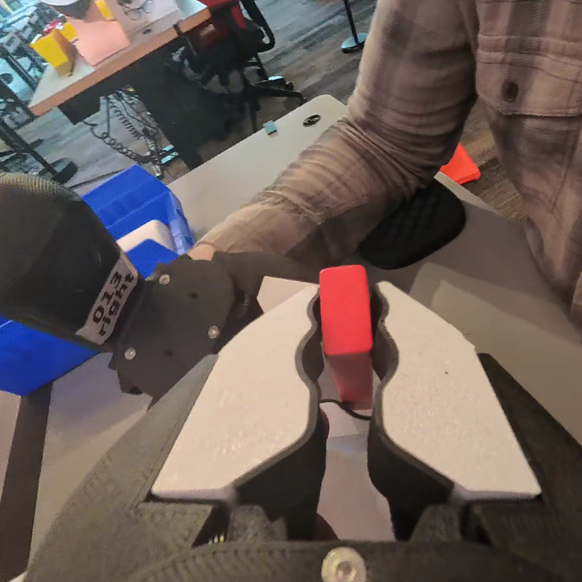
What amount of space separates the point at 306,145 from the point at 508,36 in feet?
1.389

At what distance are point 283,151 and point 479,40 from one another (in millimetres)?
428

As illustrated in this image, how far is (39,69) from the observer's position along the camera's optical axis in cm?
524.0

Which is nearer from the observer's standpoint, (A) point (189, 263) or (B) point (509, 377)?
(B) point (509, 377)

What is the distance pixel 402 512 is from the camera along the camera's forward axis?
239mm

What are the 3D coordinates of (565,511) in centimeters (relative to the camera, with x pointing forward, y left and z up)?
(5.0, -4.5, -3.6)

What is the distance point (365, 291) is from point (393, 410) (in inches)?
1.79

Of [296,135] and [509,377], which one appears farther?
[296,135]

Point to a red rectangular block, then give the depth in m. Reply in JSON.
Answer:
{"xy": [345, 322], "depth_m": 0.109}

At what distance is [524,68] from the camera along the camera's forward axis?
9.06 inches

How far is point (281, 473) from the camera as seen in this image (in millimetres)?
66

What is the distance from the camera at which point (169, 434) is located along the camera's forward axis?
0.075 metres

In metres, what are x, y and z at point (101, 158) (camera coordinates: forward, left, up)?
(3.566, 1.584, 1.120)

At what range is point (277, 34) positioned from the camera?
12.553 ft

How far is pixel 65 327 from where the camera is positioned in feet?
0.513

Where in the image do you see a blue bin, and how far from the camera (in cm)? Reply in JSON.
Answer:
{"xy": [7, 346], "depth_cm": 45.6}

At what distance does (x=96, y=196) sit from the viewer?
1.946 ft

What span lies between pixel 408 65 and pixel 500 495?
336 mm

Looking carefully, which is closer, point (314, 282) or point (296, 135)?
point (314, 282)
